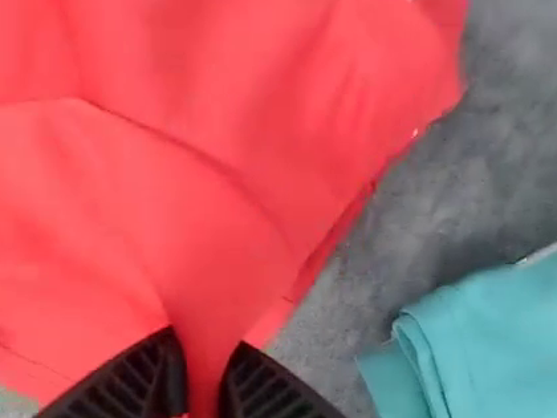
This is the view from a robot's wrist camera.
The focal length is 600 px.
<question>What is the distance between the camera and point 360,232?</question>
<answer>About 235mm.</answer>
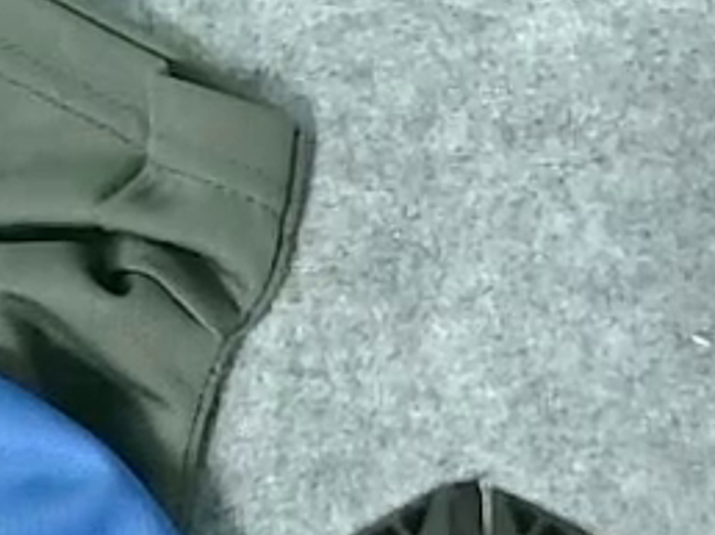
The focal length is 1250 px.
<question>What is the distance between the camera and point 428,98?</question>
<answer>About 234mm.</answer>
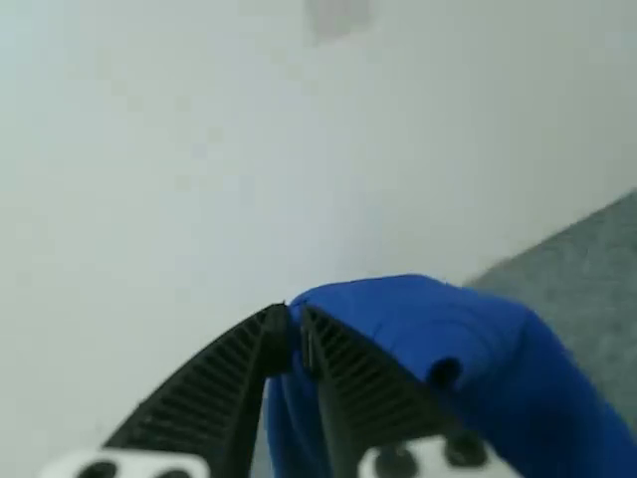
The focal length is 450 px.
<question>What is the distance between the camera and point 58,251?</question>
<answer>About 410mm.</answer>
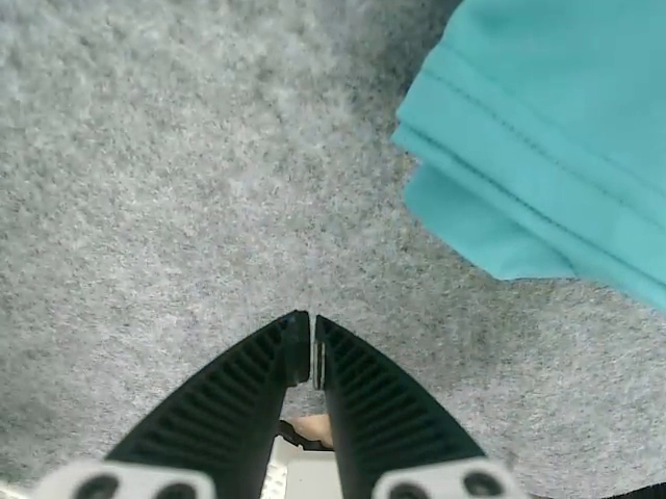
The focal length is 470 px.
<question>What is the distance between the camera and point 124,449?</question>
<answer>About 80mm.</answer>
